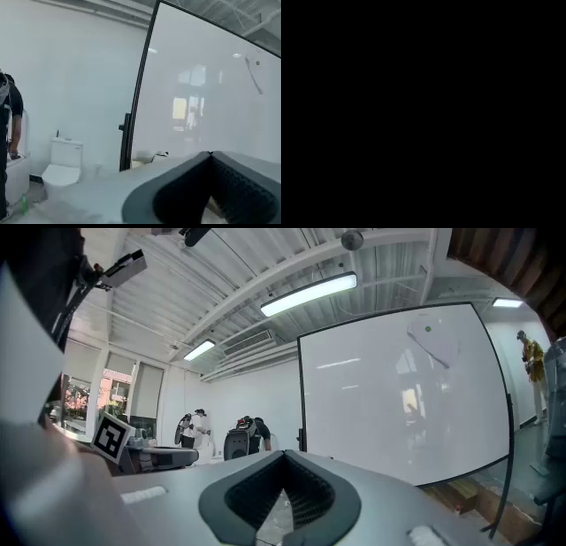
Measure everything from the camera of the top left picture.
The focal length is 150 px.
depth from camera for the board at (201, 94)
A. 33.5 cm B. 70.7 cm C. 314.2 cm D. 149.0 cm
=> B.
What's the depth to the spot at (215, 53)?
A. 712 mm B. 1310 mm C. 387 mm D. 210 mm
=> A.
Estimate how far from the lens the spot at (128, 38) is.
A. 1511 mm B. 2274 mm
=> B.
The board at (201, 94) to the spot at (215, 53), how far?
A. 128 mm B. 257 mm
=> B.
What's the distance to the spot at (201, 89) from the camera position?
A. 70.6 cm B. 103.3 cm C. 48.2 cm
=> A.
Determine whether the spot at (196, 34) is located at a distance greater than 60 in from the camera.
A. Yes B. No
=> B.
